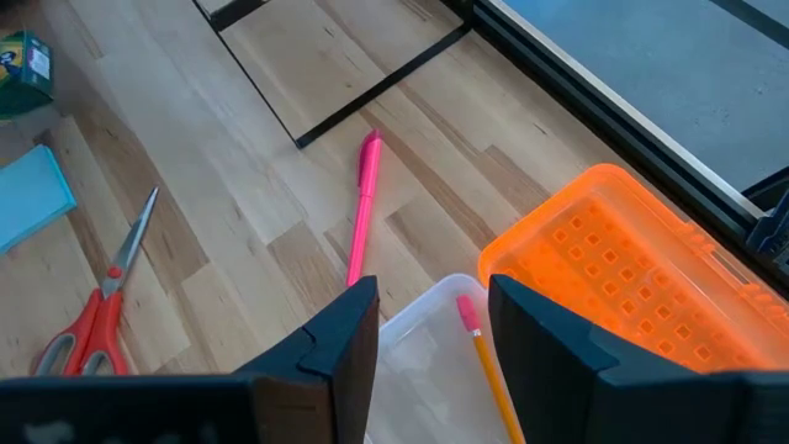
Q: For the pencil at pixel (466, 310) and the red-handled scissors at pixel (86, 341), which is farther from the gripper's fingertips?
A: the red-handled scissors
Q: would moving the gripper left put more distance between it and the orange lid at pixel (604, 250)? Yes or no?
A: yes
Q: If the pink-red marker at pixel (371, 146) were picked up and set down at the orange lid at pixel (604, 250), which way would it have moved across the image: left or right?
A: right
